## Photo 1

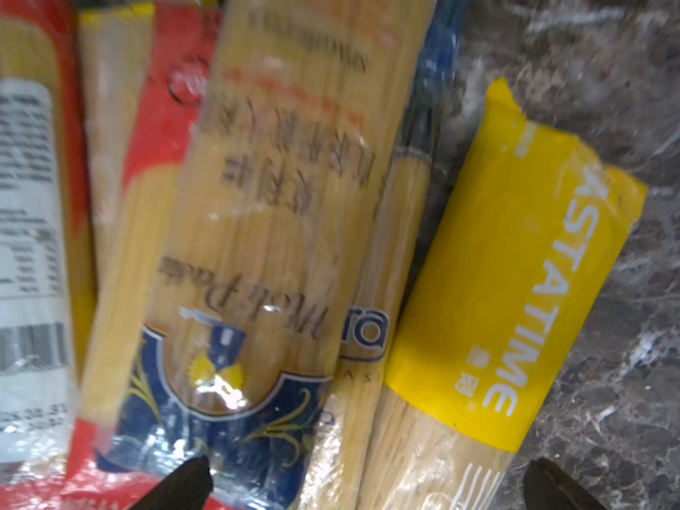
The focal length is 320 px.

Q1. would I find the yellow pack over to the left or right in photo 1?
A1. right

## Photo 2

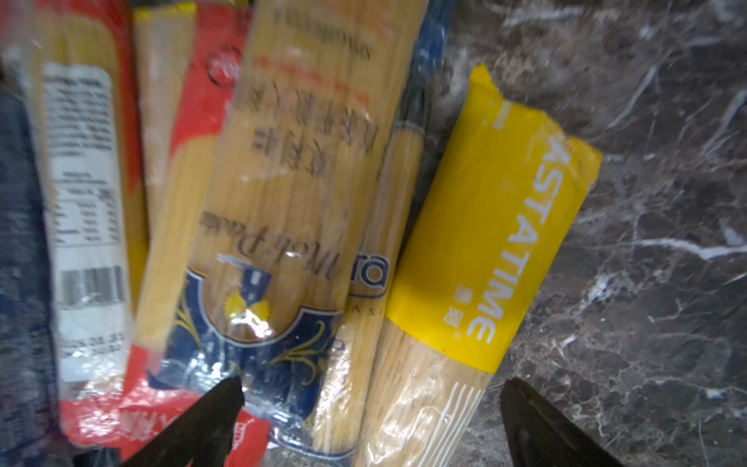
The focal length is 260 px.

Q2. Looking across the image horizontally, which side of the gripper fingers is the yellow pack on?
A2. right

